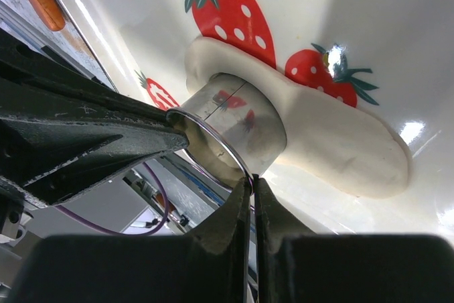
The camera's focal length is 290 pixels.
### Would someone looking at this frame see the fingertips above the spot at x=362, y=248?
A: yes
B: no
A: yes

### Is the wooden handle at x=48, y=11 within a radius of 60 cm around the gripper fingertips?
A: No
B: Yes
B: Yes

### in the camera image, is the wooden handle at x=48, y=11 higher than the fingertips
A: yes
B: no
A: yes

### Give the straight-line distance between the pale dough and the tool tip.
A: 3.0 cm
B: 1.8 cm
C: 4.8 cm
C: 4.8 cm

